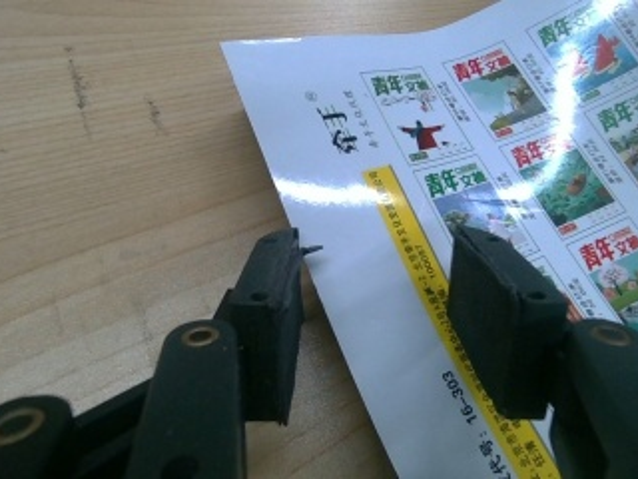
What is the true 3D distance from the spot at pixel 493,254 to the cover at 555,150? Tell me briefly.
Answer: approx 3.4 in
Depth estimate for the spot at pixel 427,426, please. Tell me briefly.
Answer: Maybe 3.6 in.
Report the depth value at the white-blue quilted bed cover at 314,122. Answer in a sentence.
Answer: I don't see the white-blue quilted bed cover anywhere in the frame.
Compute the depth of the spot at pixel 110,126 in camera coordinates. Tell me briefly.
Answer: Depth: 5.6 in.
